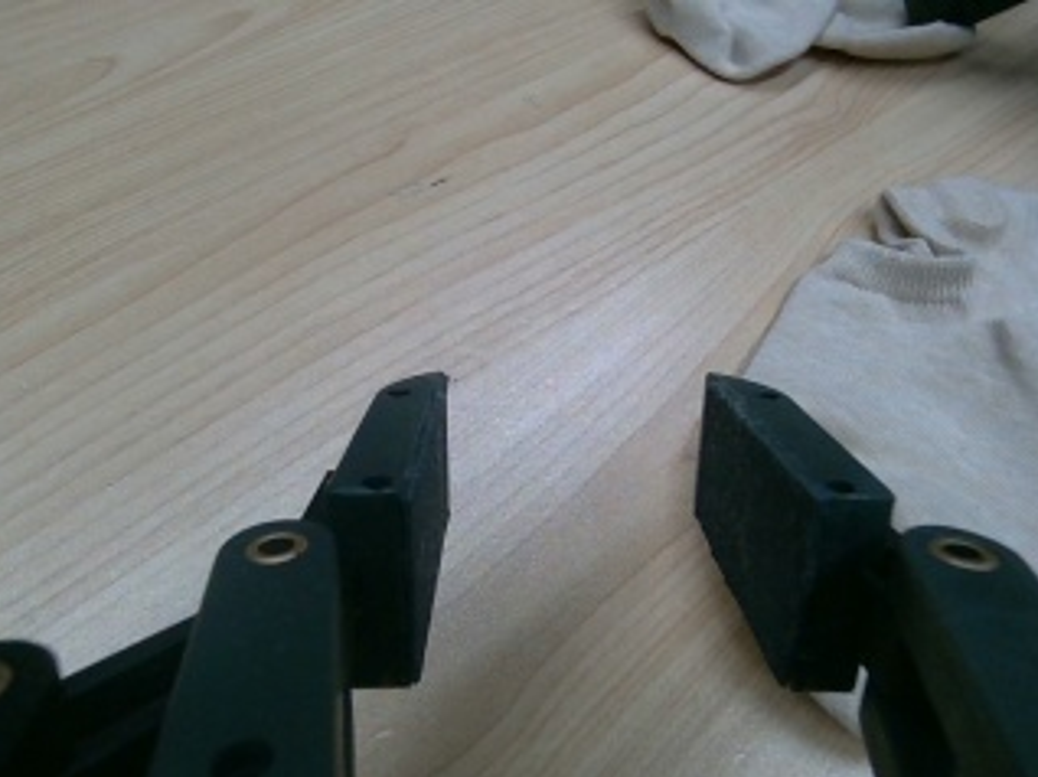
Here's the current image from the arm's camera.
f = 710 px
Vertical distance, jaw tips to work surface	1.6 in
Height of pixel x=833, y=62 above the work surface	0.0 in
